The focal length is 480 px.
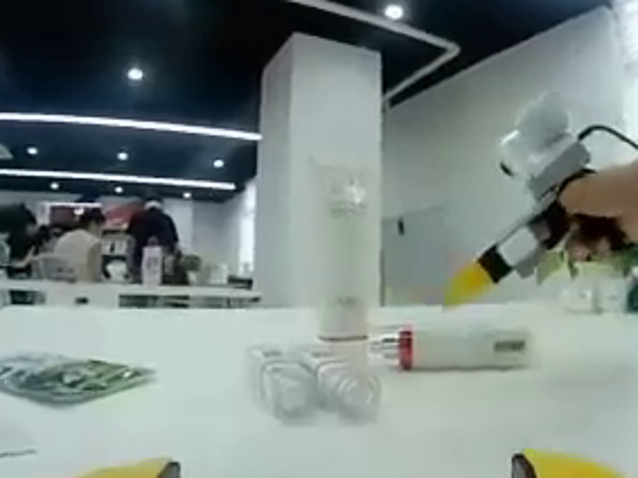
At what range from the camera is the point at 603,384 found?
30.2cm

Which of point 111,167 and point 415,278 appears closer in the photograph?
point 415,278

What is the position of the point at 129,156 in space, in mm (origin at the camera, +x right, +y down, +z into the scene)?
(-2179, -938, 5131)

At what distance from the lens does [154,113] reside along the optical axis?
4.392m

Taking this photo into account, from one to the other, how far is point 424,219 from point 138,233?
211.9 cm

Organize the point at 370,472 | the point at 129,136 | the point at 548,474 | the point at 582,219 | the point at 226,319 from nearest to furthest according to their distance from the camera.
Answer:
the point at 548,474 → the point at 370,472 → the point at 582,219 → the point at 226,319 → the point at 129,136

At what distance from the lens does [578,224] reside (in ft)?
1.228

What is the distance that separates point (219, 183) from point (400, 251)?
2.291 m

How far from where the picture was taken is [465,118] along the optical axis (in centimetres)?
337.6

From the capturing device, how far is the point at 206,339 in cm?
56.4

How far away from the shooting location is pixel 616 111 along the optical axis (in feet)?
7.313

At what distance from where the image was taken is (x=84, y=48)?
10.668 ft

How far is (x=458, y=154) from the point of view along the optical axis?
11.171 feet

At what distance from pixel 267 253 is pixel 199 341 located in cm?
258.6

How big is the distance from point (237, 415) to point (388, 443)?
9.4cm

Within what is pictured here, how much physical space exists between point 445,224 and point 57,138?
4217 millimetres

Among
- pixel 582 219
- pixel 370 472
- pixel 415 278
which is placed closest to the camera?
pixel 370 472

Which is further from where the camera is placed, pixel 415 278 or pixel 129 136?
pixel 129 136

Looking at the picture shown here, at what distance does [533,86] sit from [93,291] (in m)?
2.872

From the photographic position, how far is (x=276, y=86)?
3.265 metres

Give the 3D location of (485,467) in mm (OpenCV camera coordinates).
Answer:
(72, 101, 183)

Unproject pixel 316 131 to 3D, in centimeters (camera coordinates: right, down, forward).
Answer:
(-1.7, -68.8, 302.3)
